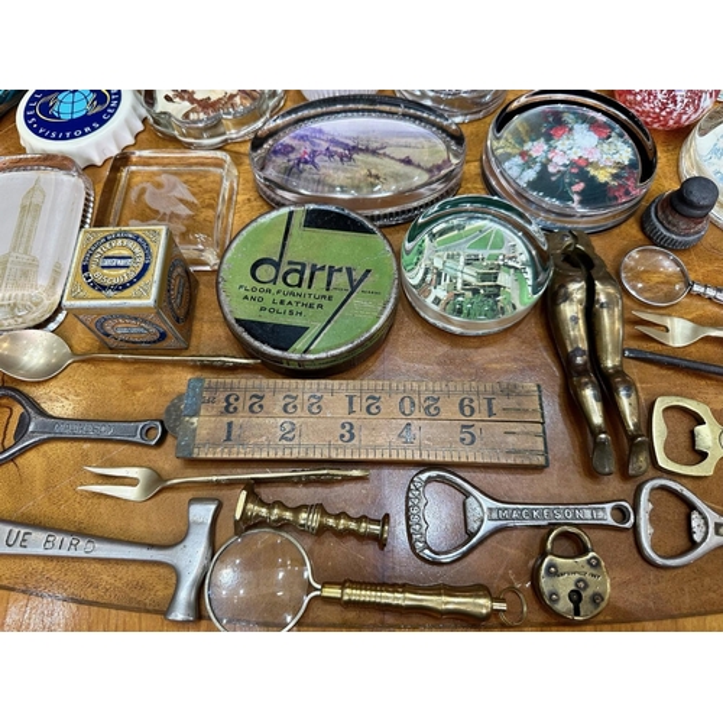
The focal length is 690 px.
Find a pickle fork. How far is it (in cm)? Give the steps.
Position in the image: (159, 482)
Edges: (78, 488), (368, 473)
Size in pixels = √((368 − 78)² + (488 − 473)²) = 290 px
Real size ≈ 12.3 cm
Depth = focal length × real size / size in pixels = 690 × 12.3 / 290 = 29.3 cm
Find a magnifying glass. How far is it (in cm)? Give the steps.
Position in the image: (289, 586)
Edges: (206, 580), (524, 606)
Size in pixels = √((524 − 206)² + (606 − 580)²) = 319 px
Real size ≈ 12.7 cm
Depth = focal length × real size / size in pixels = 690 × 12.7 / 319 = 27.5 cm
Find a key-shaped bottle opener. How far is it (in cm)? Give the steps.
Position in the image: (496, 515)
Edges: (407, 515), (632, 515)
Size in pixels = 632 − 407 = 225 px
Real size ≈ 9.3 cm
Depth = focal length × real size / size in pixels = 690 × 9.3 / 225 = 28.5 cm
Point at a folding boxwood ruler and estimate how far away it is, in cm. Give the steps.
Position in the image: (360, 421)
Edges: (167, 418), (542, 424)
Size in pixels = √((542 − 167)² + (424 − 418)²) = 375 px
Real size ≈ 16.2 cm
Depth = focal length × real size / size in pixels = 690 × 16.2 / 375 = 29.8 cm
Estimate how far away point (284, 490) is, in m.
0.298
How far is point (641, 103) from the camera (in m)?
0.361
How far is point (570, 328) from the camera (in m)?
0.305
